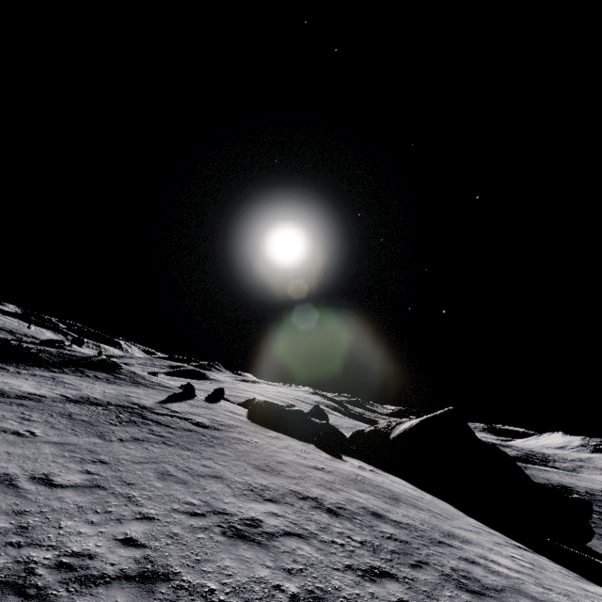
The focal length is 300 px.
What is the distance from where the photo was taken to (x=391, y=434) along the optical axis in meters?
26.8

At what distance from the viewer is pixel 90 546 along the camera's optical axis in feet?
19.1

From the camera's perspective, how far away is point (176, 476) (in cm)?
1018

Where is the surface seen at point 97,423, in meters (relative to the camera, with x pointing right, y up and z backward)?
(-9.85, -5.94, -14.55)

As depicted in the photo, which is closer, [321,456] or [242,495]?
[242,495]

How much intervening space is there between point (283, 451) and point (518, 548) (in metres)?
11.0

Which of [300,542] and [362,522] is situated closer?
[300,542]

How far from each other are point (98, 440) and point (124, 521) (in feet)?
22.0

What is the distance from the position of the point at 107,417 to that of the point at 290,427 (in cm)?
1631

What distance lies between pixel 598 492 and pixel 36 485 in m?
77.4

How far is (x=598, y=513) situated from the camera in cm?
4169

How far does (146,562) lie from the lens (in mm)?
5727

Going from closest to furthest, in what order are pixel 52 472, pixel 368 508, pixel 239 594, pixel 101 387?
1. pixel 239 594
2. pixel 52 472
3. pixel 368 508
4. pixel 101 387

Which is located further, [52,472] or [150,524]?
[52,472]

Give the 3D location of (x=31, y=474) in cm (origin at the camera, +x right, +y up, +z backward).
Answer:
(-734, -473, -820)

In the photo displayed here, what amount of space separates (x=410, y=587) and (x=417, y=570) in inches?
39.6

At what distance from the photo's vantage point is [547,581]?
9.12 meters

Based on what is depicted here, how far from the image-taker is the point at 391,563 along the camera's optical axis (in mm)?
7668

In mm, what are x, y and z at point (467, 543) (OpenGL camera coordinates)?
(5878, -8575, -10656)

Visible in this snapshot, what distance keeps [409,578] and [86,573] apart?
22.6 feet

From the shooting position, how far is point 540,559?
453 inches

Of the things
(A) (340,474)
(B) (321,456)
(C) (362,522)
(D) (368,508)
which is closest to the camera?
(C) (362,522)

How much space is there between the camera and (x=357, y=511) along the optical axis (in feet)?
35.4
